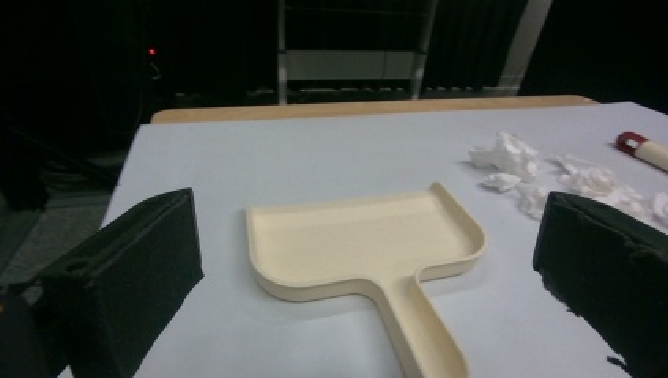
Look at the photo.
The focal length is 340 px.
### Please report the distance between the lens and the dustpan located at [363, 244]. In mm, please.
About 261mm

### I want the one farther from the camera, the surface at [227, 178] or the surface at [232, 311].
The surface at [227, 178]

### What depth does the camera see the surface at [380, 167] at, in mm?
About 362mm

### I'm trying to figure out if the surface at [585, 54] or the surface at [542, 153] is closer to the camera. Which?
The surface at [542, 153]

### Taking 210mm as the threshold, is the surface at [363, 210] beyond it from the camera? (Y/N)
Y

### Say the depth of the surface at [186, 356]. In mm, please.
About 184mm

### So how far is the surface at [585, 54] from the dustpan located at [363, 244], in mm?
About 1412mm

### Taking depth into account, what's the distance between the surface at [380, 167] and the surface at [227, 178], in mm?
About 155mm

